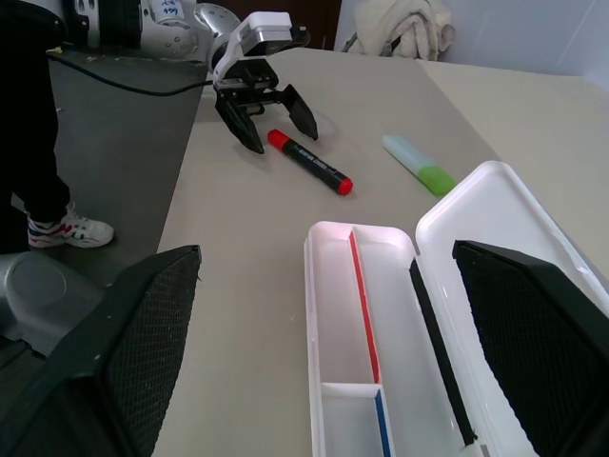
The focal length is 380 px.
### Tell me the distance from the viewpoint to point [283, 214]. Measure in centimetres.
Approximately 34.9 centimetres.

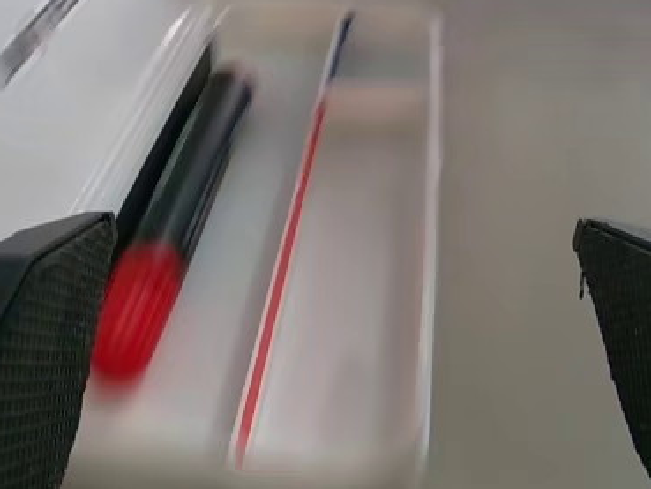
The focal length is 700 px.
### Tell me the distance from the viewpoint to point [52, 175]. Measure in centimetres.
Approximately 17.6 centimetres.

